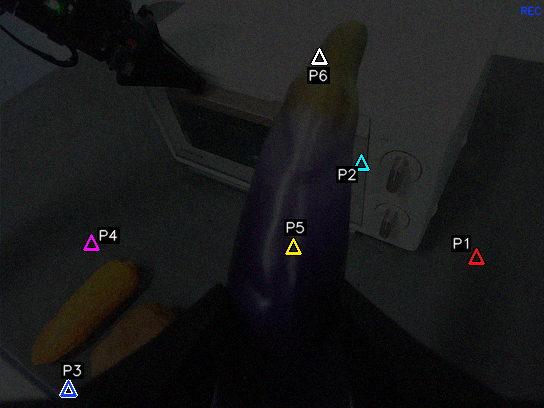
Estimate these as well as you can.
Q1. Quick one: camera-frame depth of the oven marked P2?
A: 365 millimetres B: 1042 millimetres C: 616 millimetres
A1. A

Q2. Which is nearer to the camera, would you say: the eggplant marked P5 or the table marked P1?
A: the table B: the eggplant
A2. B

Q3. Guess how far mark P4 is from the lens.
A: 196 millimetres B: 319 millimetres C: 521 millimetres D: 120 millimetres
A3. C

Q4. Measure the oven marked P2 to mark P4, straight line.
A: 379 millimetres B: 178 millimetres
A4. A

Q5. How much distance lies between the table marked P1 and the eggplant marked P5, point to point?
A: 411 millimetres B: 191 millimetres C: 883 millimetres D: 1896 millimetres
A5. A

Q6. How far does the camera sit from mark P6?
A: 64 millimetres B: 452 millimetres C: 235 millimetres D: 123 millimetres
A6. D

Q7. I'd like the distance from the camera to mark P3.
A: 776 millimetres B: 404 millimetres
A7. B

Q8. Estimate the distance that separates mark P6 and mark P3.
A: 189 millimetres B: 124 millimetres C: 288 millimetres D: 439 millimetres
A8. D

